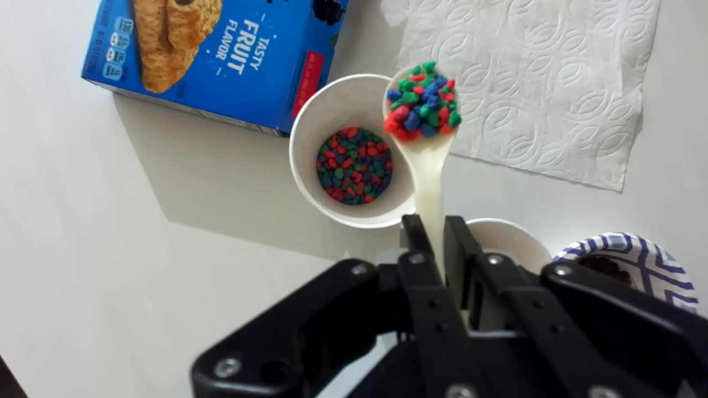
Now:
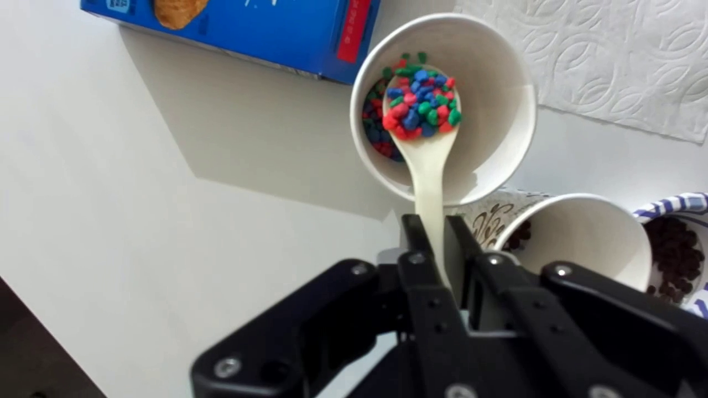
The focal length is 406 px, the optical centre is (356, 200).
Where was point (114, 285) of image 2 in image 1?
[83, 325]
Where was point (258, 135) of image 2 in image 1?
[226, 183]
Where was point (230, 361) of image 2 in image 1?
on the gripper
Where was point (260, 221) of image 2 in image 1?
[226, 262]
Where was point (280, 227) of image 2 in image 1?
[243, 267]
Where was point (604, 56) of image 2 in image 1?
[525, 118]
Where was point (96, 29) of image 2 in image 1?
[93, 95]
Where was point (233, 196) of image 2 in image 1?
[201, 238]
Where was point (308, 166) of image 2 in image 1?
[270, 211]
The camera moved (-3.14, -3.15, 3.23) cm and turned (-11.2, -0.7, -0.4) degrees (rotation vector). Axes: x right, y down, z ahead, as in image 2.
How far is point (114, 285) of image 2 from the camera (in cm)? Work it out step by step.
In image 1: (83, 325)
Lens distortion: small
With the camera's turn undone = (83, 325) rotated by (11.2, 0.7, 0.4) degrees = (100, 240)
Disparity in y = 240 - 285 = -45 px
Pixels from centre = 240 - 200 = 40 px
Depth = (focal length · move down - pixels from centre · move ahead) / disparity = (406 · (-3.15) - 40 · 3.23) / (-45) = (-1278.9 - 129.2) / (-45) = -1408.1 / (-45) = 31.3 cm
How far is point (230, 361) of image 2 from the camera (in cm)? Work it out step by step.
In image 1: it moves with the camera, so can't triangulate
Depth by eye ≈ 8.5 cm
